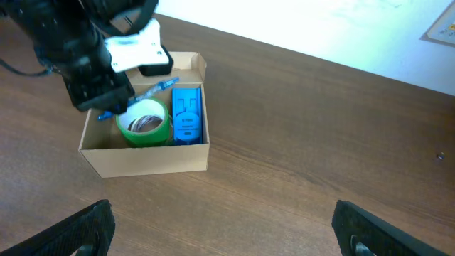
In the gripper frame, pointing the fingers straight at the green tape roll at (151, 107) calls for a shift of 6 in to the left and 3 in down.
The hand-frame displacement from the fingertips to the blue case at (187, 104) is 3 in to the left, 3 in down and 13 in forward.
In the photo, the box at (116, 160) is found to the left of the gripper.
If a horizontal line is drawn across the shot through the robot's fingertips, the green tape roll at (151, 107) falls above it.
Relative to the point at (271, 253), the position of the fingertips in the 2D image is higher.
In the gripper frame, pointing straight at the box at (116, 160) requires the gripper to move down.
